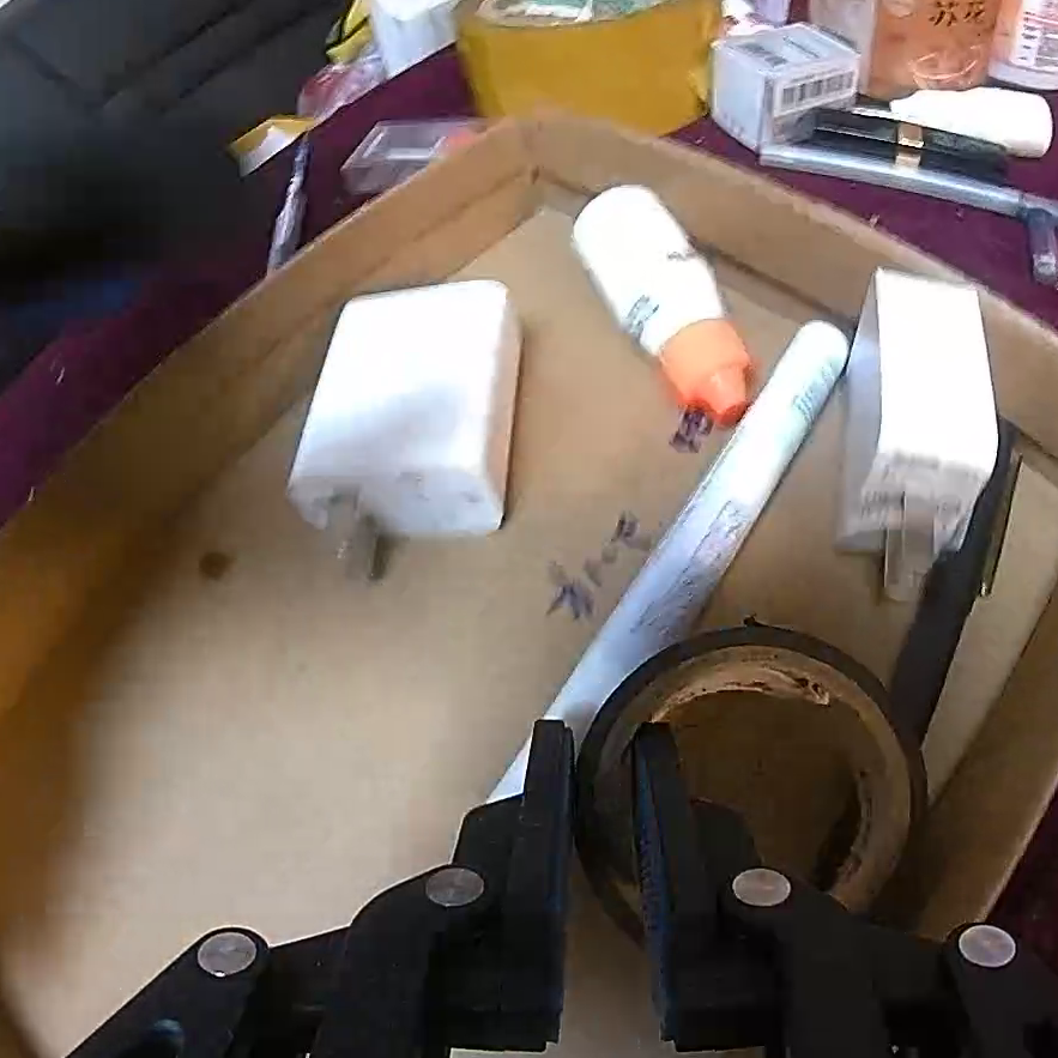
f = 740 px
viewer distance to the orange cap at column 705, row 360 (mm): 168
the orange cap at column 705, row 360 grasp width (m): 0.020
